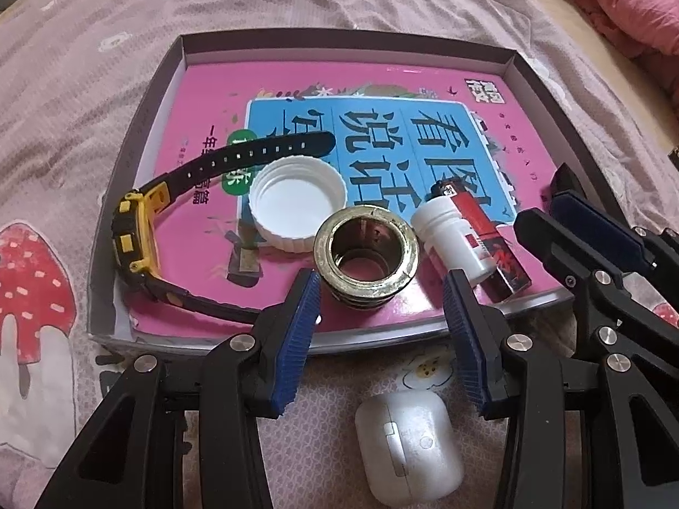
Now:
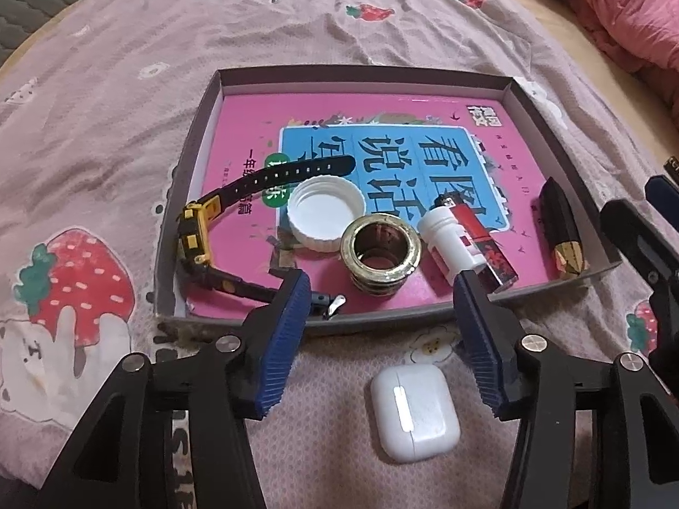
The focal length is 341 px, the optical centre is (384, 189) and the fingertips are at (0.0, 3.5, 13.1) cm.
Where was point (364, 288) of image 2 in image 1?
[345, 302]
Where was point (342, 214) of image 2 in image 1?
[318, 203]
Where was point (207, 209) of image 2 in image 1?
[152, 199]
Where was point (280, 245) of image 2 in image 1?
[240, 244]
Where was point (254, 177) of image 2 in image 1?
[211, 158]
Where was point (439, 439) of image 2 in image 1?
[439, 476]
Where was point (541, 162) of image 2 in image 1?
[550, 145]
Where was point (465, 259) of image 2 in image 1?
[470, 263]
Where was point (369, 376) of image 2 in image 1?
[353, 405]
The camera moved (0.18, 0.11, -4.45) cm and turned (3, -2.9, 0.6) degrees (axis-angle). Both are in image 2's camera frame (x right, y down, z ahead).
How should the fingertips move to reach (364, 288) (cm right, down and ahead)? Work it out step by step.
In image 1: (345, 302)
Lens distortion: small
Corrected for the turn = (345, 302) rotated by (-3, 2.9, -0.6) degrees = (363, 322)
Shift in y = 322 - 288 = 34 px
Pixels from centre = 322 - 189 = 133 px
Depth = (focal length · move down - pixels from centre · move ahead) / shift = (341 · 0.11 - 133 · (-4.45)) / 34 = (37.51 - (-591.85)) / 34 = 629.36 / 34 = 18.5 cm
Right of the camera ≈ -1.1 cm
Down from the camera ≈ 5.6 cm
From the fingertips = (right, down, depth) - fingertips = (-1.1, 5.6, 18.5) - (0.0, 3.5, 13.1) = (-1.1, 2.1, 5.4) cm
Is that point where the fingertips would close? no
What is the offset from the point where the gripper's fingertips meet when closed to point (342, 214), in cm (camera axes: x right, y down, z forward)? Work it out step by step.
In image 1: (318, 203)
Lens distortion: small
Corrected for the turn = (318, 203) rotated by (-3, 2.9, -0.6) degrees = (336, 221)
Shift in y = 221 - 214 = 7 px, too small to triangulate
Estimated depth ≈ 21.9 cm
Right of the camera = (x - centre x) · depth / focal length = (342 - 384) · 21.9 / 341 = -2.7 cm
Down from the camera = (y - centre y) · depth / focal length = (214 - 189) · 21.9 / 341 = 1.6 cm
From the fingertips = (right, down, depth) - fingertips = (-2.7, 1.6, 21.9) - (0.0, 3.5, 13.1) = (-2.7, -1.9, 8.8) cm
Is that point where the fingertips would close? no
